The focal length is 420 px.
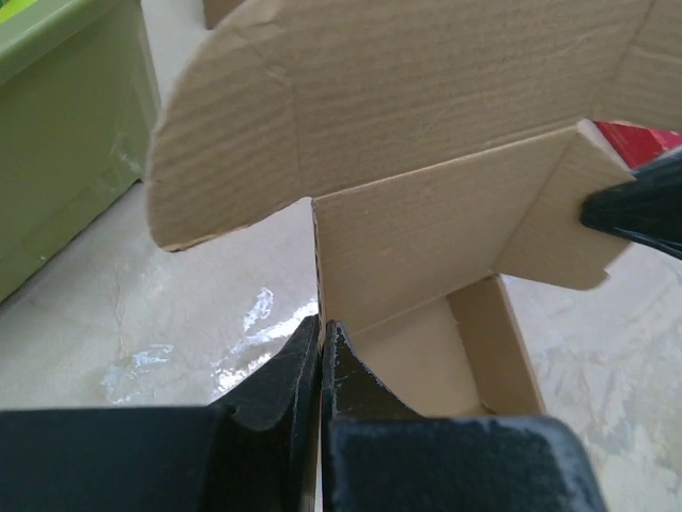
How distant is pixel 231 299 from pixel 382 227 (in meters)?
0.17

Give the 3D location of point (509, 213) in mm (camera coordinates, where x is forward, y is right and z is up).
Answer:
(172, 70, 18)

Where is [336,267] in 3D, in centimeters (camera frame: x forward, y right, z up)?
(15.5, -0.2, -0.4)

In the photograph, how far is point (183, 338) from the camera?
0.28 meters

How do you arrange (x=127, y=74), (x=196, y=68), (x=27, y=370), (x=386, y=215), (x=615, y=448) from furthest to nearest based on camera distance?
(x=615, y=448) → (x=27, y=370) → (x=127, y=74) → (x=386, y=215) → (x=196, y=68)

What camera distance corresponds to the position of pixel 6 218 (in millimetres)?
199

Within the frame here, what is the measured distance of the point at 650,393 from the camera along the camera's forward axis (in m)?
0.33

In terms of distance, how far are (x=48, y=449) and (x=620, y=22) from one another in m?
0.15

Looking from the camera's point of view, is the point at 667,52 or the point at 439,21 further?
the point at 667,52

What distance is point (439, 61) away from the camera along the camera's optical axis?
100mm

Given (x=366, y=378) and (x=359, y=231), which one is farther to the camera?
(x=359, y=231)

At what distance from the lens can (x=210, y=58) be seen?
0.257 ft

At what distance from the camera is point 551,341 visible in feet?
1.08

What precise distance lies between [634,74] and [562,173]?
0.04 m

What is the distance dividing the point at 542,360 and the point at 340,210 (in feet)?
0.87

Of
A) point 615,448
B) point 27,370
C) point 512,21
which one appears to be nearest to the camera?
point 512,21

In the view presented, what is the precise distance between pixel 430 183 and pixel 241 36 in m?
0.08

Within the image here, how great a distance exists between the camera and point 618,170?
0.15 metres

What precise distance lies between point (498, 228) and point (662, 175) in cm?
6.0

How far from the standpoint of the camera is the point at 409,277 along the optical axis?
0.19 meters

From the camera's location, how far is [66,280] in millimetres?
274

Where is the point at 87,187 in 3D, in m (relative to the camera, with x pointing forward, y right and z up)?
(0.238, -0.144, 0.039)
